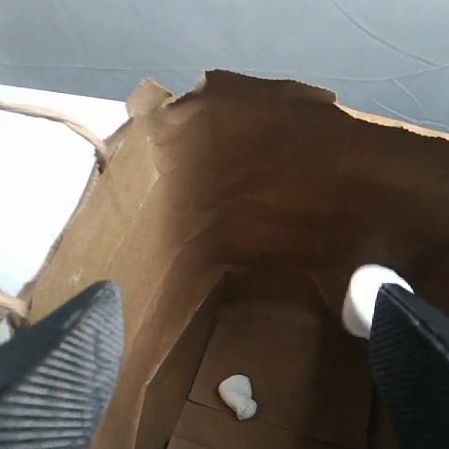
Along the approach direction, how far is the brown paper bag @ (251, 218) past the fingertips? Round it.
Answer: Roughly 7 in ahead of the tips.
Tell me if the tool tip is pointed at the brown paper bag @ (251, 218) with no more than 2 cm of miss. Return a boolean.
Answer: false
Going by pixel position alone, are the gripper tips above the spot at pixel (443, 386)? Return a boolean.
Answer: True.
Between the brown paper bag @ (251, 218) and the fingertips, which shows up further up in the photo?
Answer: In the photo, the brown paper bag @ (251, 218) appears further up.
